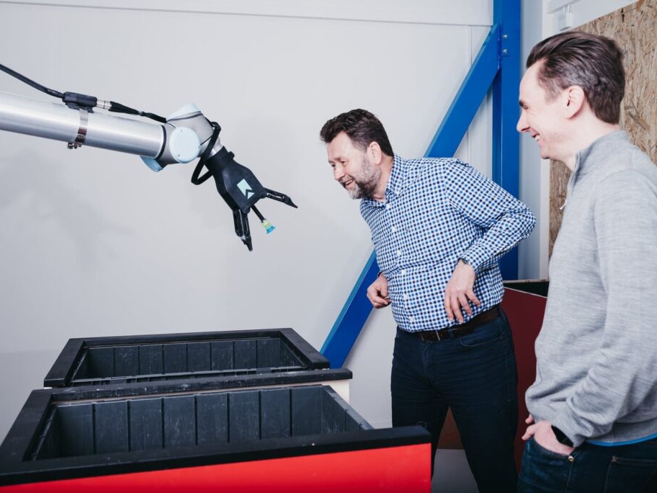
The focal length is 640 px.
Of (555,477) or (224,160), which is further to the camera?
(224,160)

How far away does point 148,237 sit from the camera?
126 inches

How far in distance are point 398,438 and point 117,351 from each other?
1181 mm

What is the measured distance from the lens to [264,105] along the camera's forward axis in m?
3.29

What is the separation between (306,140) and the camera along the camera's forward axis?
3.35m

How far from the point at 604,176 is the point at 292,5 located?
101 inches

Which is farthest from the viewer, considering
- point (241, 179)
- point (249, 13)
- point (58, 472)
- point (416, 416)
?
point (249, 13)

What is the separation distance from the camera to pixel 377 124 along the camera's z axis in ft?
6.71

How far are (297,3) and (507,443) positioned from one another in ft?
7.84

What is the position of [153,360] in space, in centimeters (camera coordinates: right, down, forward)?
(-56, 36, 203)

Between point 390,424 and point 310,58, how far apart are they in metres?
2.02

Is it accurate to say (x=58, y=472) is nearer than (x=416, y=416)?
Yes

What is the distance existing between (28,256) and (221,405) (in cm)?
200

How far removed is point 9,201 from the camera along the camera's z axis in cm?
304

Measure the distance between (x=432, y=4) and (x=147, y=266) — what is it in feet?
6.71

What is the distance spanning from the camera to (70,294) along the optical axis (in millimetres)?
3131

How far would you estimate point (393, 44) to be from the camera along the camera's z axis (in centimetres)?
342

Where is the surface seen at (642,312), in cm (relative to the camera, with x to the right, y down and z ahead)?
(48, 10, 98)

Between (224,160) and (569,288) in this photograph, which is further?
(224,160)

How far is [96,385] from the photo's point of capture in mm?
1523

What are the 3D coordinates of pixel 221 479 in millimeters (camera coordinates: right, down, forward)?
(-182, 397, 1082)

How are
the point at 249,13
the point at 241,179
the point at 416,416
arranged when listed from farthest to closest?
the point at 249,13 > the point at 416,416 > the point at 241,179

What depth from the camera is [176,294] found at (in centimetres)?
325
